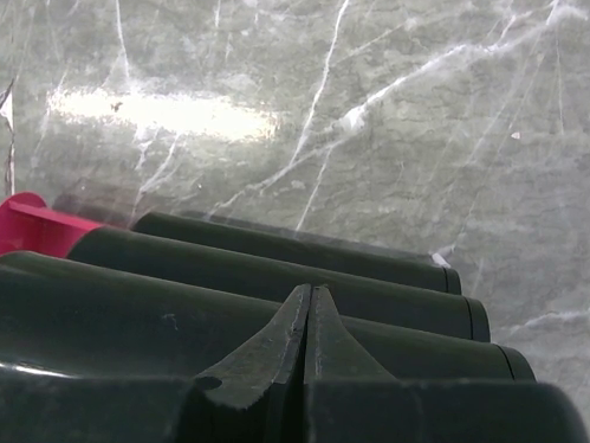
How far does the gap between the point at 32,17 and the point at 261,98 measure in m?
0.159

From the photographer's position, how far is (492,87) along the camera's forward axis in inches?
11.09

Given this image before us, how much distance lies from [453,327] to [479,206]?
4.34 inches

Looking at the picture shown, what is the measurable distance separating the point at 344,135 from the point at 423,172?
0.056 m

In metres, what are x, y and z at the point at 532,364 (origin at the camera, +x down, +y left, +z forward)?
(0.098, -0.163, 0.303)

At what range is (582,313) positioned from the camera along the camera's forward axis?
29.4 cm

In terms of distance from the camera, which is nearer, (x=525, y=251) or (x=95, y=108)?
(x=525, y=251)

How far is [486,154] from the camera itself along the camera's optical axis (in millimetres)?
288

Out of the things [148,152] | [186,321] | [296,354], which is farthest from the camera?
[148,152]

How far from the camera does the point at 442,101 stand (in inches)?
11.29

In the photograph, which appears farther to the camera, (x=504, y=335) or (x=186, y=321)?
(x=504, y=335)

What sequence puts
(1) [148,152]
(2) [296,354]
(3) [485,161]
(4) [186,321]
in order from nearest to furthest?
(2) [296,354]
(4) [186,321]
(3) [485,161]
(1) [148,152]

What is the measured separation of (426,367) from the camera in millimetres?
167

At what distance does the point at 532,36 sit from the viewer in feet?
0.900

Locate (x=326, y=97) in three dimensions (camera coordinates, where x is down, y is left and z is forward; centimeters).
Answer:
(-7.8, -2.1, 29.7)

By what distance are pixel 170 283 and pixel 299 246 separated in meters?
0.118

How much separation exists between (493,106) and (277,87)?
136 mm

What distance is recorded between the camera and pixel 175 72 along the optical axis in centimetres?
30.8

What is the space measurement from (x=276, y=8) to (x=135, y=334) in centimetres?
21.9

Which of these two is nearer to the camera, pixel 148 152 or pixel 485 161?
pixel 485 161

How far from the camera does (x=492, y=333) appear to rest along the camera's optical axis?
0.304 metres

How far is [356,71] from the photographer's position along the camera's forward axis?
292 mm

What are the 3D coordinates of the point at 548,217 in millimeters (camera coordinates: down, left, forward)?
(-3, -163, 288)
